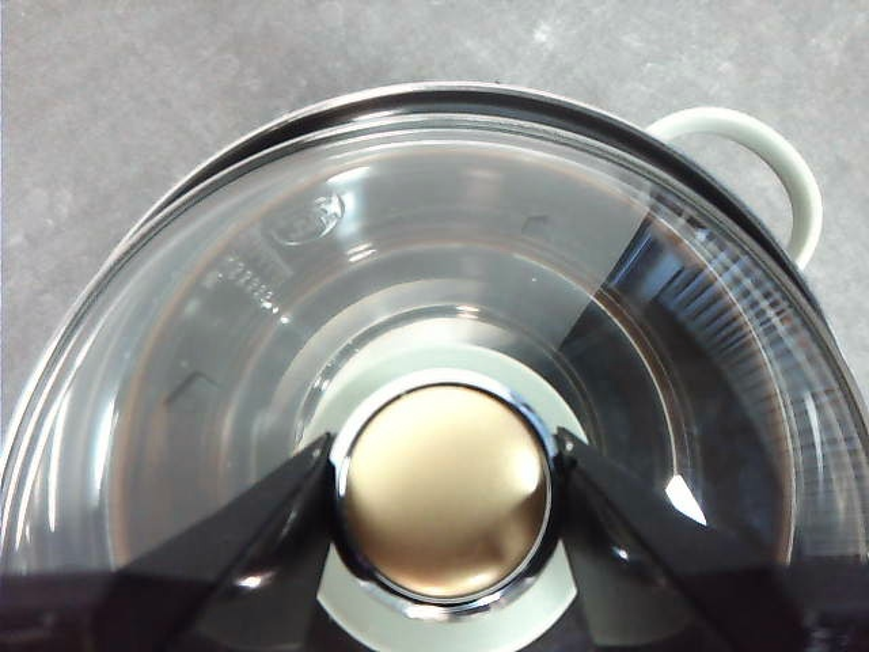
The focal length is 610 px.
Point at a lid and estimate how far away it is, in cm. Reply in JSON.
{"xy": [367, 251], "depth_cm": 18.1}
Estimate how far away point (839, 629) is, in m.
0.054
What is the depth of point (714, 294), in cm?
17.3
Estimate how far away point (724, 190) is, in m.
0.173
